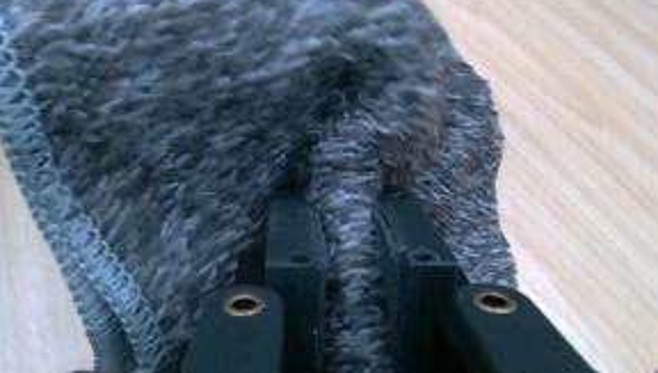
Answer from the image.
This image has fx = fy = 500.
Tell me the distance from the viewpoint to point (567,110). Report lengths in mm. Digits only. Answer: 288
What is the Euclidean distance between point (567,110) and point (183,257), in mm? Digits only. Answer: 262
Identify the one closer to the camera: point (380,355) or point (579,133). Answer: point (380,355)
Guess how far point (622,44) is from the lens. Report lengths in mm. Digits only. Answer: 338
the depth at point (314,353), in mm? Digits only. Answer: 75
Distance, point (268,344) to point (579,133), in mm? Digits only. Answer: 264
How far away does point (268,344) sit from the point where this was shot, in mm? Digits only. Answer: 60
How far is point (183,257) from me, looking through this camera, in mm? Digits only. Answer: 88
